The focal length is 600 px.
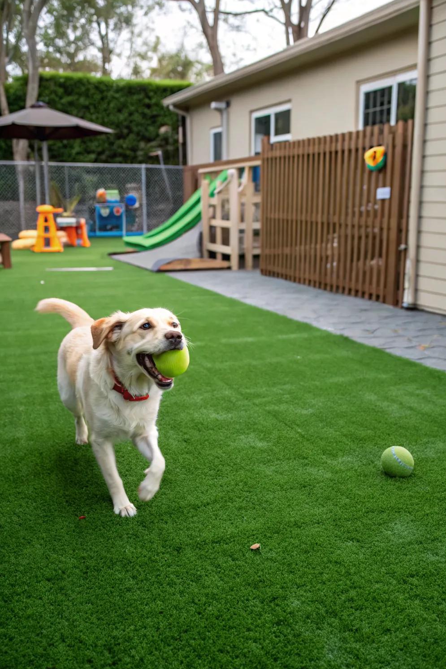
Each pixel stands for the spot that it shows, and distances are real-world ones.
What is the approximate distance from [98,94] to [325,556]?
826 inches

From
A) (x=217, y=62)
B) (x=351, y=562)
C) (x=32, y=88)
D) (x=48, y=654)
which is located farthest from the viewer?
(x=217, y=62)

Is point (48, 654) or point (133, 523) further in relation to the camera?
point (133, 523)

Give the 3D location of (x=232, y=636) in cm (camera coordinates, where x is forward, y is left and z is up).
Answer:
(199, -3, -101)

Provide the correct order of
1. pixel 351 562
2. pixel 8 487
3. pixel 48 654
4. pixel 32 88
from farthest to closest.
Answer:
pixel 32 88 > pixel 8 487 > pixel 351 562 > pixel 48 654

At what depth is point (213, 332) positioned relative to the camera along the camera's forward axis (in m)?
6.45

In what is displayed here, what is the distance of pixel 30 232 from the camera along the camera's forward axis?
16.9 metres

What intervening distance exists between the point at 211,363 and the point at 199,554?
9.57 ft

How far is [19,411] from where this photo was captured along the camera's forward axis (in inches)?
161

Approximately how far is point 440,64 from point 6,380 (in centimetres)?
582

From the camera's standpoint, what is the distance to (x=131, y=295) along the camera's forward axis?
28.5 ft

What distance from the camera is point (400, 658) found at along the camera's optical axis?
74.8 inches

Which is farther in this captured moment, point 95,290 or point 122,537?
point 95,290

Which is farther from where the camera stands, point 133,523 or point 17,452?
point 17,452

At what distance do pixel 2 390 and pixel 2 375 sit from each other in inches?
15.7

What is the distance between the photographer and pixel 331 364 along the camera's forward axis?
17.1 feet

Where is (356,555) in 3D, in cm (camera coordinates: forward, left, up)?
(244, -55, -91)

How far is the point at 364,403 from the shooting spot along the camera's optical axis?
4.27 m

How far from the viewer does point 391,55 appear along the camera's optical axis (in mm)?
10378

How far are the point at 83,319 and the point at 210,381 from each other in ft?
4.97

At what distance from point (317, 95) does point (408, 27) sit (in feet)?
9.72

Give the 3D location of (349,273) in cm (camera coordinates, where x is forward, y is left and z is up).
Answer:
(853, -181, 87)

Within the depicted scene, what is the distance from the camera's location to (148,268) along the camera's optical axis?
11.7m
